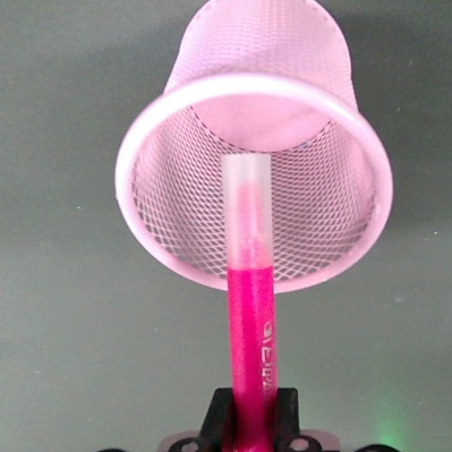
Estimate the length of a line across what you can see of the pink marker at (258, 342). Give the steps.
True span: about 1.5 cm
Edges: (230, 344), (276, 342)
Span in pixels = sqrt((276 - 230)^2 + (344 - 342)^2) = 46 px
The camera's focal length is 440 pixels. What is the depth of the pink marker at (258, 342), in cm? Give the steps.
Depth = focal length * true span / span in pixels = 440 * 1.5 / 46 = 14.3 cm
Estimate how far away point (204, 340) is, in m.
0.381
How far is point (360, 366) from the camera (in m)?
0.412
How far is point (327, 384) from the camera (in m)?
0.438
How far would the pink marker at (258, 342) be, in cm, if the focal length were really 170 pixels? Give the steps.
Depth = focal length * true span / span in pixels = 170 * 1.5 / 46 = 5.5 cm
